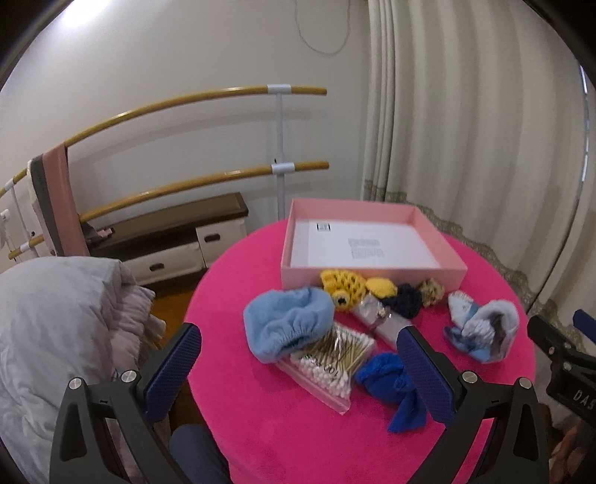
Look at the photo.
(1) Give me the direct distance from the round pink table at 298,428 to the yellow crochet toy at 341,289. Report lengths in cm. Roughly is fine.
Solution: 22 cm.
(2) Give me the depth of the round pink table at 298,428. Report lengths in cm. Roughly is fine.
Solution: 23 cm.
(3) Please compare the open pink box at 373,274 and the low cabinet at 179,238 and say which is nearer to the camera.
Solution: The open pink box.
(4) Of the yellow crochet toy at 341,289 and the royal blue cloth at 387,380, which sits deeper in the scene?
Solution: The yellow crochet toy.
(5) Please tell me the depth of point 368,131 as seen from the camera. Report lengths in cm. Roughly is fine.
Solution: 158 cm.
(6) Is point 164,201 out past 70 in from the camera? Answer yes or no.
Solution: No.
